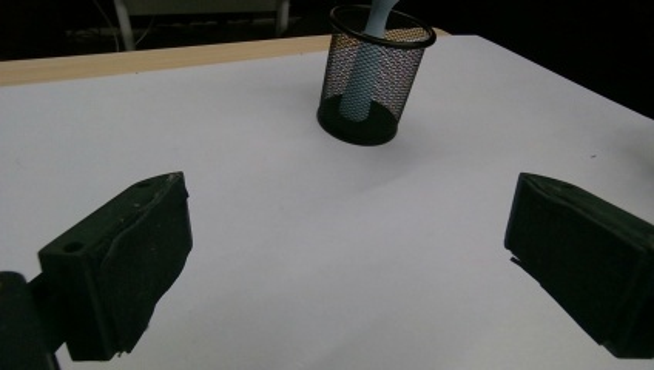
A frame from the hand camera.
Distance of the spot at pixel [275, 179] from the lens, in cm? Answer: Close to 26.4 centimeters.
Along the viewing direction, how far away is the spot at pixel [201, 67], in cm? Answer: I'd say 37.4 centimeters.
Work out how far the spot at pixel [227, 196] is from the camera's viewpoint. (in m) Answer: 0.243 meters from the camera.
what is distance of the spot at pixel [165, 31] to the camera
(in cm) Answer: 183.9 centimeters or so.
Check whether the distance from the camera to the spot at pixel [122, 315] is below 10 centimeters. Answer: yes
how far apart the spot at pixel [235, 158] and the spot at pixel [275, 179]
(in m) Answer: Estimated: 0.041 meters.
